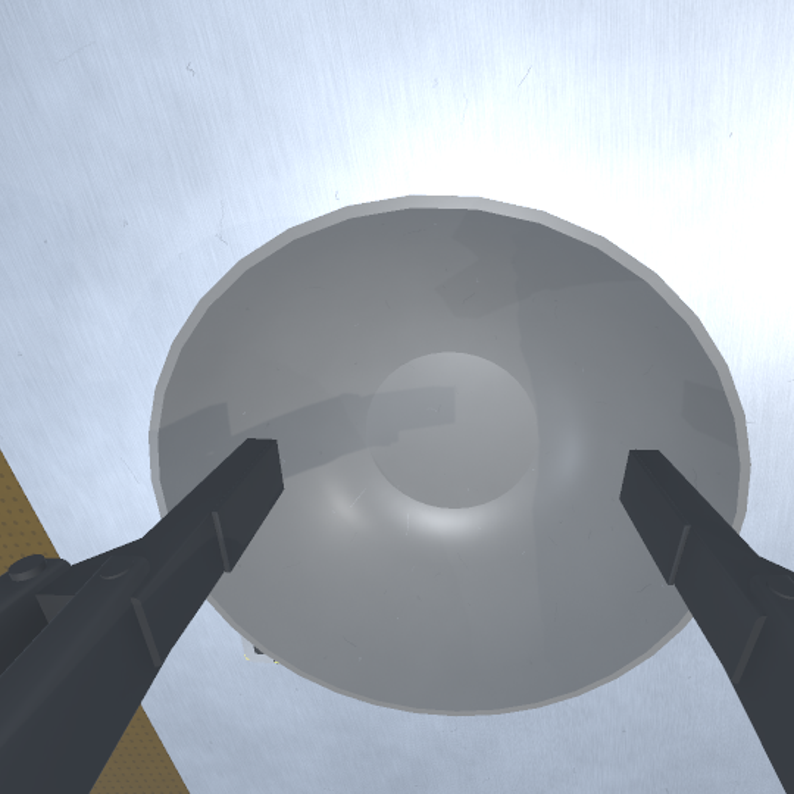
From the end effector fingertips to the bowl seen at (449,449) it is three inches.
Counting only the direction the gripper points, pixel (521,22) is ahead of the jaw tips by three inches.
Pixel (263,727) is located eleven inches from the end effector's fingertips.
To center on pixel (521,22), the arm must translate right.
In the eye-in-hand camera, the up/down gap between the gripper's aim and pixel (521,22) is five inches up.
